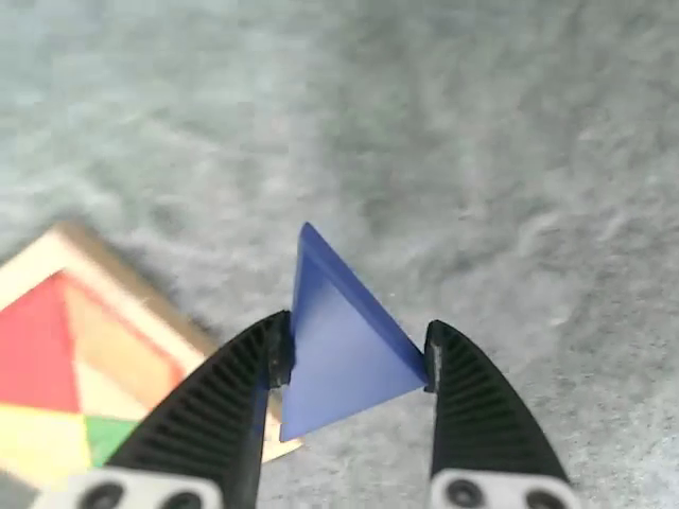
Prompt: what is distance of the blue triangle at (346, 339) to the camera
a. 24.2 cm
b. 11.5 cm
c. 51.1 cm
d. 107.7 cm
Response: b

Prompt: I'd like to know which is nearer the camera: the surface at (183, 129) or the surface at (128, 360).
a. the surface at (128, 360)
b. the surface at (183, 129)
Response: b

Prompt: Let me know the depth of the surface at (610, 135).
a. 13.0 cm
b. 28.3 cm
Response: a

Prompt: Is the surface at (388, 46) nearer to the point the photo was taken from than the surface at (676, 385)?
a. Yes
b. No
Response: a

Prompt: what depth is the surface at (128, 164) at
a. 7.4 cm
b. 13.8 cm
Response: b

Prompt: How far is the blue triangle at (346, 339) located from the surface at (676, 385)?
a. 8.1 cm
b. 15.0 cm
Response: b

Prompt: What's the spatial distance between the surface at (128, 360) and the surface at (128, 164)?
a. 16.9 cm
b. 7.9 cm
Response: b

